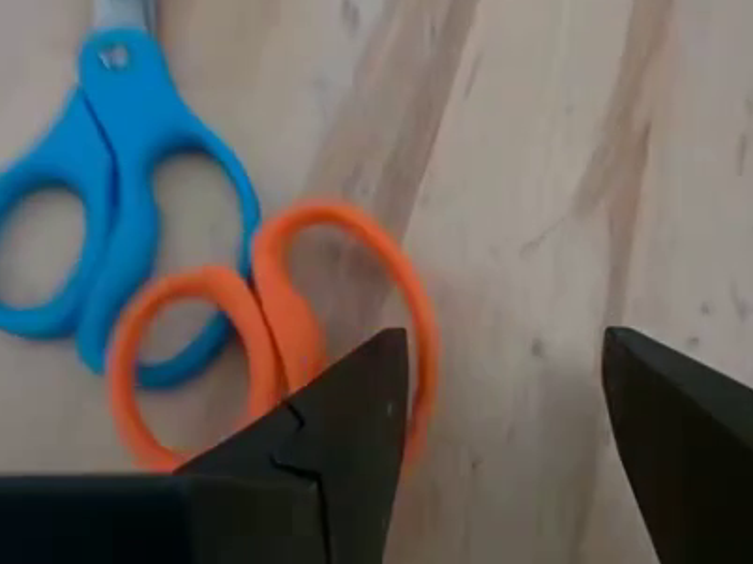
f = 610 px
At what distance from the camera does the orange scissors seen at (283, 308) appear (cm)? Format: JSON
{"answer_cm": 10.9}
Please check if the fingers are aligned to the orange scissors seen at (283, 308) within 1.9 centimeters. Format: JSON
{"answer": false}
